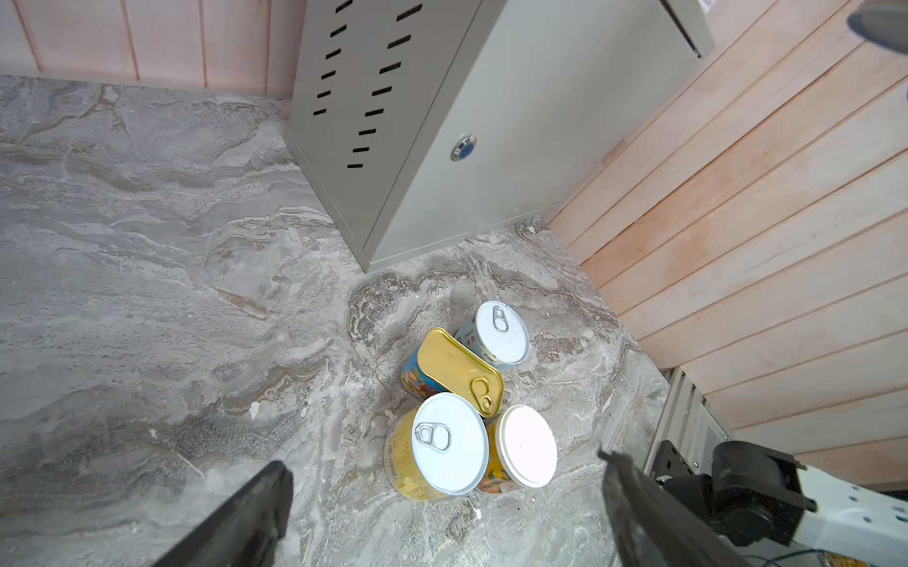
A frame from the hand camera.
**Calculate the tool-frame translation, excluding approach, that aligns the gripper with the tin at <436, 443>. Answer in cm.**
left 0.4 cm, down 13.5 cm

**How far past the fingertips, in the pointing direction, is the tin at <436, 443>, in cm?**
about 12.2 cm

